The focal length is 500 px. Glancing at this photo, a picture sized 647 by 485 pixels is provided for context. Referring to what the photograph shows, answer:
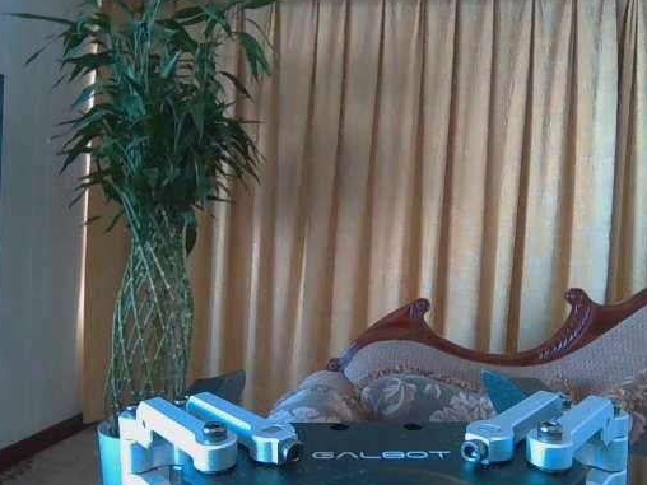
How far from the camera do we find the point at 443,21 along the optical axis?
2413 mm

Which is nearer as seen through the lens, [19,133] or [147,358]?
[147,358]

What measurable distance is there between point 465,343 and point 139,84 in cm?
174.8

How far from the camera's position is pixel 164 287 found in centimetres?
191.4

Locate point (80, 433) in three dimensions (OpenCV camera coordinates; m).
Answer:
(-1.288, 1.017, 2.650)

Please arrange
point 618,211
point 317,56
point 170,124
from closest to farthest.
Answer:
point 170,124 → point 618,211 → point 317,56

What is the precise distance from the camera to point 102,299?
269.8 centimetres

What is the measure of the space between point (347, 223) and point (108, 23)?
51.03 inches

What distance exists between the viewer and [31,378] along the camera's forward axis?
7.841 feet

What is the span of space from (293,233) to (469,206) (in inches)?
34.14

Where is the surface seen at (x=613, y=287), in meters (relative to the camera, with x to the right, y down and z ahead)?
(1.315, 0.202, 2.218)

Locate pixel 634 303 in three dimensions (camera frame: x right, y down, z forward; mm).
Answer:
(1114, 219, 1742)

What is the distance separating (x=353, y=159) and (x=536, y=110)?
88.4 cm

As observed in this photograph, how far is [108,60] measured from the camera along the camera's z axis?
6.015ft

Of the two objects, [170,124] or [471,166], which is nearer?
[170,124]

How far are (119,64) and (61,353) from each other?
1545 mm

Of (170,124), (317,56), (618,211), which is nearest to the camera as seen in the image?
(170,124)

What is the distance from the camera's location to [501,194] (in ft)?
7.672

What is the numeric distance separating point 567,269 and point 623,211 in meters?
0.362

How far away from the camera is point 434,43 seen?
2419mm

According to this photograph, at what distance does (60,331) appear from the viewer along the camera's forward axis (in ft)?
8.412

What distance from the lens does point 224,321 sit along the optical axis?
257.3 cm
